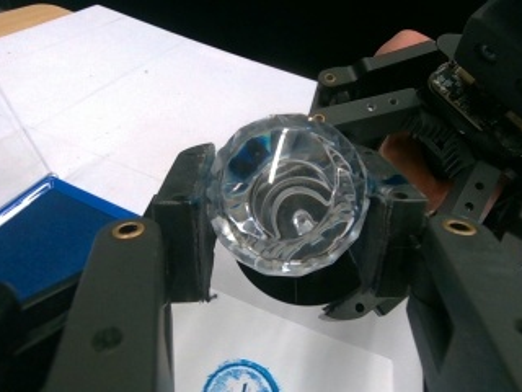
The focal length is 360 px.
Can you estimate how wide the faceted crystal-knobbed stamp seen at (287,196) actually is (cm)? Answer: 3.8 centimetres
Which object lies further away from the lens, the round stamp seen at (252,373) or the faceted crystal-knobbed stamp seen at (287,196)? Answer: the round stamp
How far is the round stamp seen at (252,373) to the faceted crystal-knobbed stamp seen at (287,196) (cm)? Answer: 14.9 centimetres
